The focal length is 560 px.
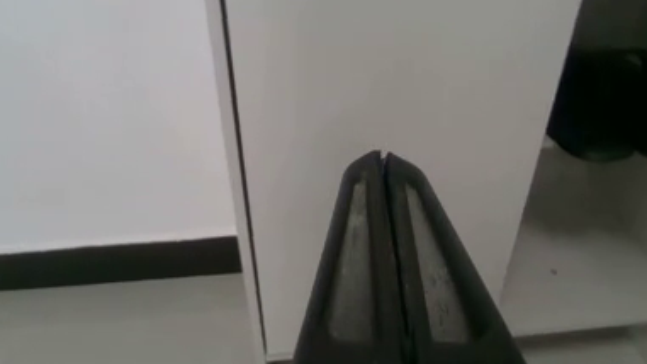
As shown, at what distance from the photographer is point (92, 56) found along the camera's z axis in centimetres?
67.4

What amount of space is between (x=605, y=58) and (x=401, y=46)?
354 mm

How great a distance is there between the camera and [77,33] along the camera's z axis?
65.5cm

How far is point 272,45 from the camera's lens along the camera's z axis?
374 millimetres

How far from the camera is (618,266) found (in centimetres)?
70.8

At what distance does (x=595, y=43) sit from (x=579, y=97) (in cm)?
20.7

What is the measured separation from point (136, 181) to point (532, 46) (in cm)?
56.8

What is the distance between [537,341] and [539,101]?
1.495 ft

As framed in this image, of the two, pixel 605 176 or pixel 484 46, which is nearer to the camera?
pixel 484 46

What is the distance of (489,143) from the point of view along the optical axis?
17.95 inches

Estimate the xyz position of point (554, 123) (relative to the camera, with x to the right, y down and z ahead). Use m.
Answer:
(0.233, -0.059, 0.553)

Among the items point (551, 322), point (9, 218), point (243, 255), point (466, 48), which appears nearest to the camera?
point (466, 48)

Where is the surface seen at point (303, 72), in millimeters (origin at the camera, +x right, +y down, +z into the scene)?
(-14, -76, 390)

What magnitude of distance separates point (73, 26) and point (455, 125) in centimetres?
46.6

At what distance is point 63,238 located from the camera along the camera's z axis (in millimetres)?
825

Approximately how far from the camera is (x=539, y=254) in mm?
725

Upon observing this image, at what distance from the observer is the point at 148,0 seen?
0.642m

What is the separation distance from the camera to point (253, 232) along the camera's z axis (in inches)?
18.45

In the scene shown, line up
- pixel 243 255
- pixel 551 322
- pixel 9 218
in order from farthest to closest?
1. pixel 9 218
2. pixel 551 322
3. pixel 243 255

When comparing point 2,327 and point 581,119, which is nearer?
point 581,119

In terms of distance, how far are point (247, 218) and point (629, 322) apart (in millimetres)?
487

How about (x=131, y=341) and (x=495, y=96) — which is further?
(x=131, y=341)

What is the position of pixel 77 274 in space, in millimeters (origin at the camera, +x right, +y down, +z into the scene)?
(-377, 142, 854)
